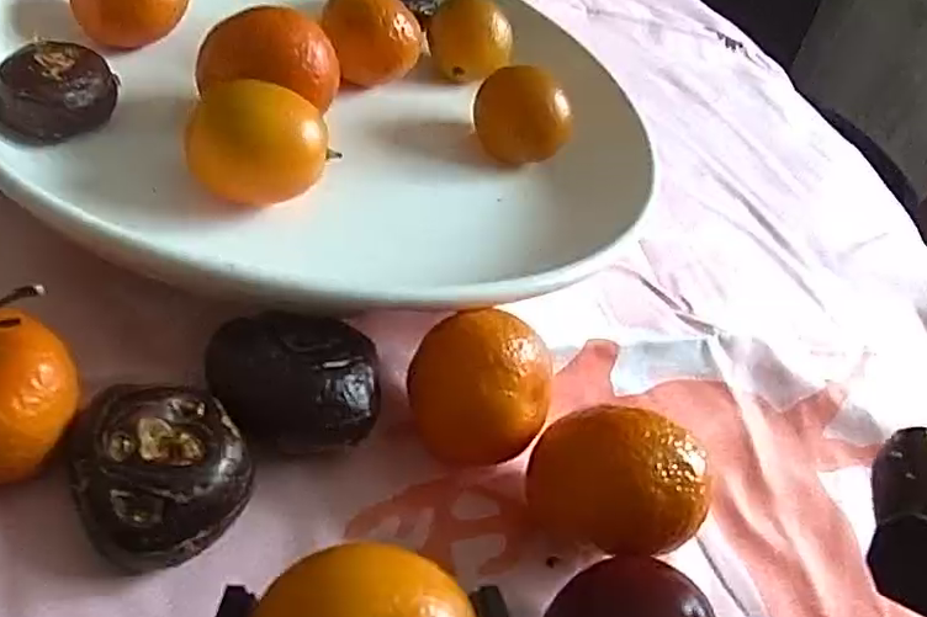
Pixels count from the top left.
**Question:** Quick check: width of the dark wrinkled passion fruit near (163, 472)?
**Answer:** 3.9 centimetres

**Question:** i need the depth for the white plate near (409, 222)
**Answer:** 23.4 centimetres

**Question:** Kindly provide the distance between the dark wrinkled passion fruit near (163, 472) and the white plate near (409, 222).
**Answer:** 12.4 centimetres

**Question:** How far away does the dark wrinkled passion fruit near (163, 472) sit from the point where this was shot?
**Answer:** 14.9 centimetres

